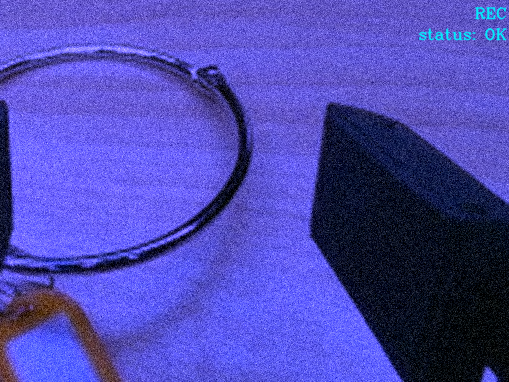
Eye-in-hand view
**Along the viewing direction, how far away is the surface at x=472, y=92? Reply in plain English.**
The surface at x=472, y=92 sits 187mm from the camera.

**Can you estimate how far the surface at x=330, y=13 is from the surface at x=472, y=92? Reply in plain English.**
Taking depth into account, the surface at x=472, y=92 and the surface at x=330, y=13 are 47mm apart.

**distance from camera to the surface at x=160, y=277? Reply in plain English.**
The camera is separated from the surface at x=160, y=277 by 147mm.

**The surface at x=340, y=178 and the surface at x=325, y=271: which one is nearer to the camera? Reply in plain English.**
Between the surface at x=340, y=178 and the surface at x=325, y=271, the one closer to the camera is the surface at x=340, y=178.

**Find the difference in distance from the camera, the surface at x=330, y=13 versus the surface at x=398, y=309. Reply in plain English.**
Subtracting the depth of the surface at x=398, y=309 from that of the surface at x=330, y=13 gives 114mm.

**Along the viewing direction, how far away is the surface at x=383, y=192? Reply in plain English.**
The distance between the camera and the surface at x=383, y=192 comes out to 91mm.

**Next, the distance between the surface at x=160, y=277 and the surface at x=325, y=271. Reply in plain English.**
The 3D distance between the surface at x=160, y=277 and the surface at x=325, y=271 comes to 37mm.

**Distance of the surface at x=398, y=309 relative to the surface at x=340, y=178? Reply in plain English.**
In the real scene, the surface at x=340, y=178 and the surface at x=398, y=309 are separated by 22mm, point to point.

